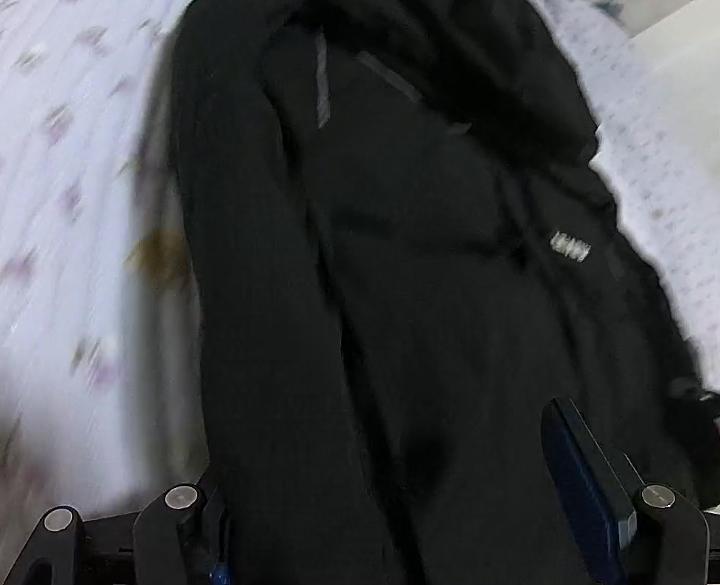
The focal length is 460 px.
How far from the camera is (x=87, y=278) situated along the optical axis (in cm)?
11.6

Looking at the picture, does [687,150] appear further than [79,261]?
Yes

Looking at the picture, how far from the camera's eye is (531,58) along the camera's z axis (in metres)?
0.275

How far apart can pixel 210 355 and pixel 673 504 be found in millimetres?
101

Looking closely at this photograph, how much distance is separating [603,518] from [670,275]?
0.828 m

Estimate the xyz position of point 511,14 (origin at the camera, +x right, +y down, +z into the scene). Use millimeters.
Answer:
(101, -200, 269)

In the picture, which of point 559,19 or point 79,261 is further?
point 559,19

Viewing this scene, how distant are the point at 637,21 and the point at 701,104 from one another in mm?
300

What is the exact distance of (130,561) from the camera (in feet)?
0.204

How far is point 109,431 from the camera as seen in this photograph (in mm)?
104

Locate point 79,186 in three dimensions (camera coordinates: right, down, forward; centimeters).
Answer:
(-9.2, -3.3, 12.4)

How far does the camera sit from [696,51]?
0.919 m

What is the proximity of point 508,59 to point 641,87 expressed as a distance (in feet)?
2.781

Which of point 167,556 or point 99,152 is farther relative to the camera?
point 99,152

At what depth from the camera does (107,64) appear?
0.482 feet

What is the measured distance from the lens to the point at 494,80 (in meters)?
0.270

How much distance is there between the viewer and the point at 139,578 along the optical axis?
0.175 ft

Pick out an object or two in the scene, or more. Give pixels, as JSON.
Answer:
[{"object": "large black hooded jacket", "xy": [406, 237]}]
